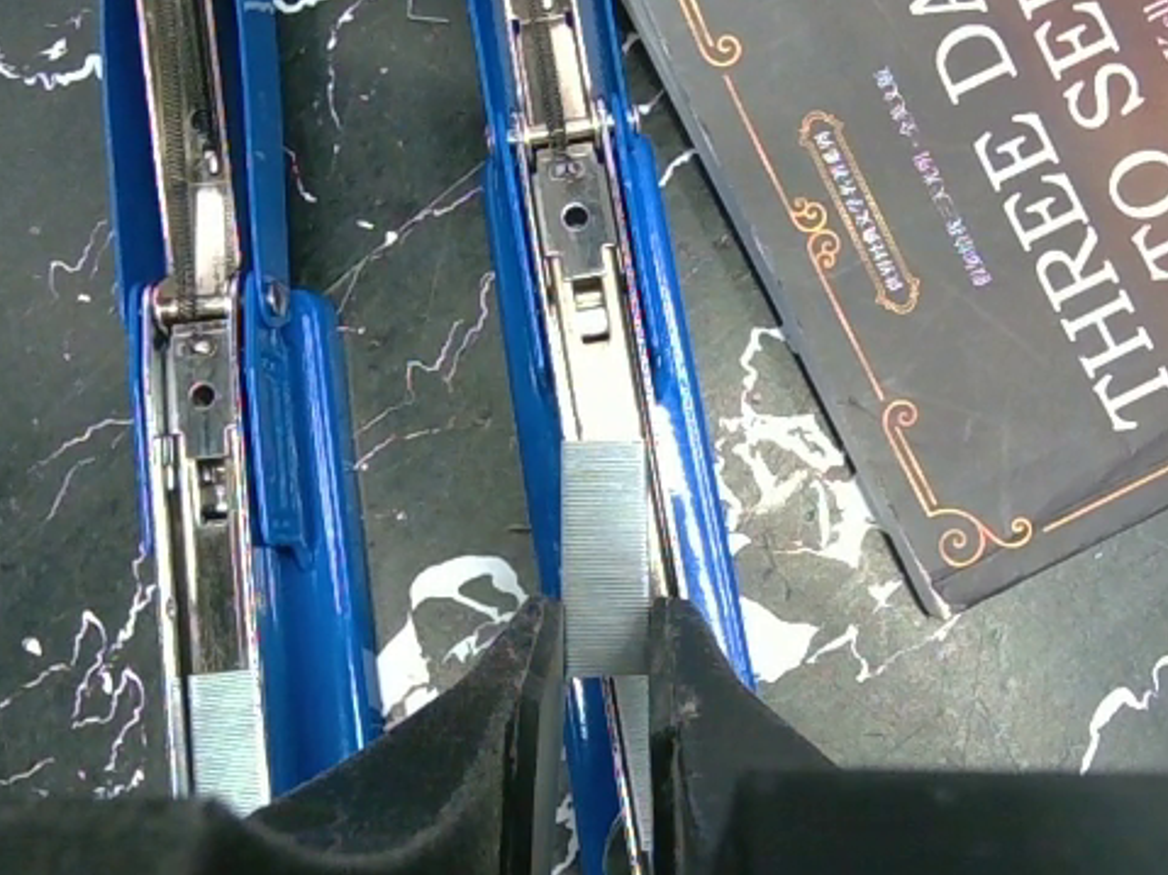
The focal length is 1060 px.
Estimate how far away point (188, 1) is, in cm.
17.9
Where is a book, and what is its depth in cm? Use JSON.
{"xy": [1166, 162], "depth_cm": 19.0}
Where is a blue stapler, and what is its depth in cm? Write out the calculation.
Pixel: (232, 337)
Edge pixels: (133, 360), (334, 338)
Apparent size = √((334 − 133)² + (360 − 338)²) = 202 px
True size ≈ 3.4 cm
Depth = focal length × true size / apparent size = 1060 × 3.4 / 202 = 17.8 cm
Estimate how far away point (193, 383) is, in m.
0.17
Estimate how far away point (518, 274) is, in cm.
17.9
